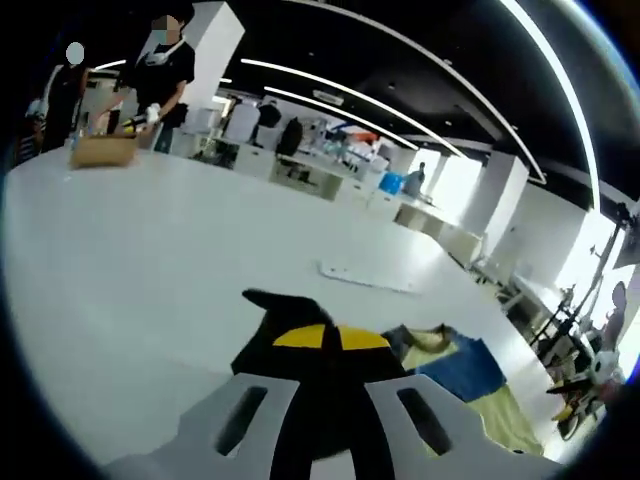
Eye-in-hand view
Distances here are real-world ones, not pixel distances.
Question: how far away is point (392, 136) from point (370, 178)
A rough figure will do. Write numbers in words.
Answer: Four hundred forty-three centimetres.

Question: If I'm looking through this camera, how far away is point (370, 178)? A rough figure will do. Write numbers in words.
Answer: Two hundred forty-one centimetres.

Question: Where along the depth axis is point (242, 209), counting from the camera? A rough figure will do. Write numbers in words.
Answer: Fifty-six centimetres.

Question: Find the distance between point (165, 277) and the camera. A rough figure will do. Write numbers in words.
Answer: Twenty-five centimetres.

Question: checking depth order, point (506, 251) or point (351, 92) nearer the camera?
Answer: Point (506, 251).

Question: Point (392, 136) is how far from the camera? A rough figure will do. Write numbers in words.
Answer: Five hundred eighty-three centimetres.

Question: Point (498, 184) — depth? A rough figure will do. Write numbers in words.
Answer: Three hundred two centimetres.

